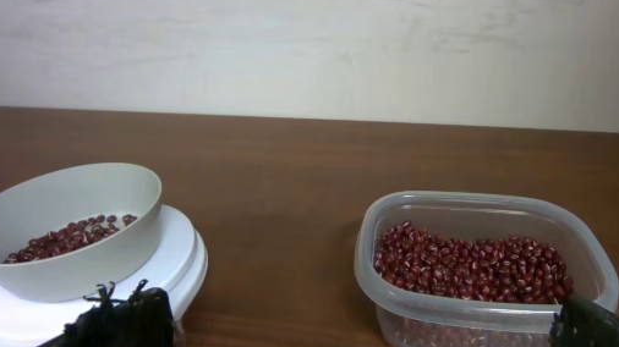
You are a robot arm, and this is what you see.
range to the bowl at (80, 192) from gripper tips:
13.0in.
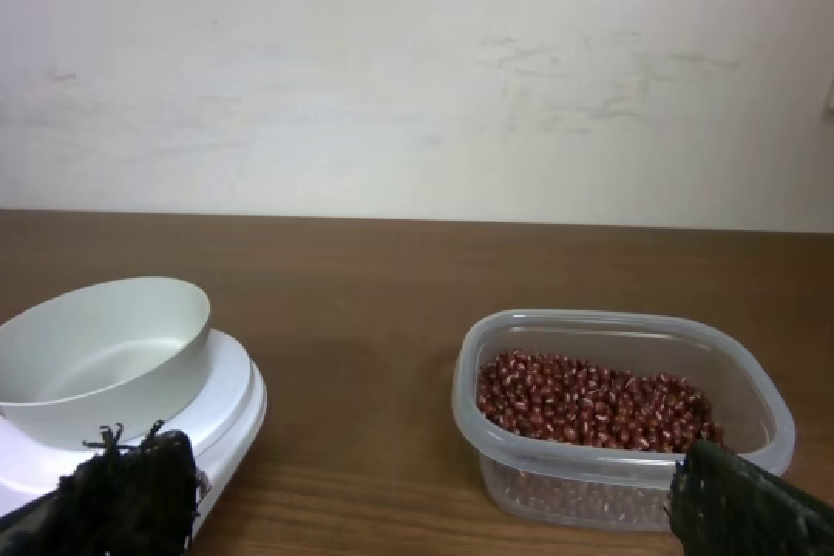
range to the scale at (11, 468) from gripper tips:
11.5in.
